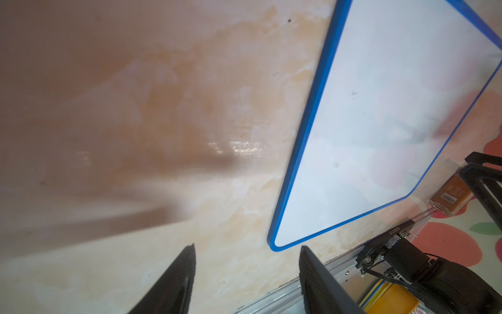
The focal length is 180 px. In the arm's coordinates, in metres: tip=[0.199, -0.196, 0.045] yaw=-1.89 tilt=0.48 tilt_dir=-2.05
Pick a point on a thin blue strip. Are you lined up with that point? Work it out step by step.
Thin blue strip: pixel (330, 49)
Where the gripper would land: (227, 210)
Offset right in the picture ≈ 0.063 m
Offset up in the picture ≈ 0.089 m
Picture right, in the arm's axes = (cos(yaw), sin(yaw)) = (cos(-1.89), sin(-1.89)) = (-0.314, -0.949)
Picture up, in the arm's axes = (-sin(yaw), cos(yaw)) = (0.949, -0.314)
Move = offset right * picture right + offset up * picture up = 0.063 * (-0.314, -0.949) + 0.089 * (0.949, -0.314) = (0.065, -0.088) m
Goal = tip + move = (0.199, -0.196) + (0.065, -0.088) = (0.264, -0.284) m
Distance to move = sqrt(0.065^2 + (-0.088)^2) = 0.109 m
Lined up (within 0.02 m)? 0.109 >= 0.02, so no
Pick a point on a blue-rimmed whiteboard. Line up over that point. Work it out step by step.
Blue-rimmed whiteboard: pixel (410, 59)
Where the gripper would land: (227, 210)
Offset right in the picture ≈ 0.147 m
Offset up in the picture ≈ 0.081 m
Picture right, in the arm's axes = (cos(yaw), sin(yaw)) = (cos(-1.89), sin(-1.89)) = (-0.314, -0.949)
Picture up, in the arm's axes = (-sin(yaw), cos(yaw)) = (0.949, -0.314)
Move = offset right * picture right + offset up * picture up = 0.147 * (-0.314, -0.949) + 0.081 * (0.949, -0.314) = (0.031, -0.165) m
Goal = tip + move = (0.199, -0.196) + (0.031, -0.165) = (0.230, -0.361) m
Distance to move = sqrt(0.031^2 + (-0.165)^2) = 0.168 m
Lined up to begin with (within 0.02 m)? 0.168 >= 0.02, so no
